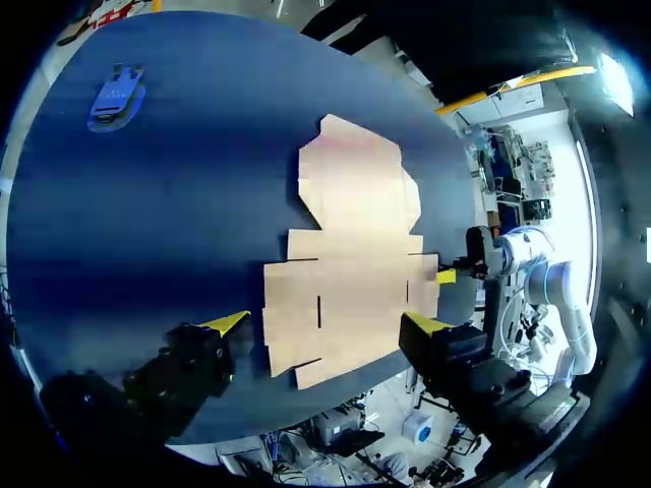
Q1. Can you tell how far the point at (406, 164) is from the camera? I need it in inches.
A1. 15.7 inches from the camera.

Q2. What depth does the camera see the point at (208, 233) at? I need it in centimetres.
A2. Approximately 20.0 centimetres.

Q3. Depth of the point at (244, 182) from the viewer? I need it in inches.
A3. Roughly 8.8 inches from the viewpoint.

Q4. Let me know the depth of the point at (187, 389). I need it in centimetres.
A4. 4.3 centimetres or so.

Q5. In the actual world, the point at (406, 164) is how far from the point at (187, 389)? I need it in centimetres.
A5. Approximately 45.5 centimetres.

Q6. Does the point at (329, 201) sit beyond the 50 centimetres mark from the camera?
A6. No

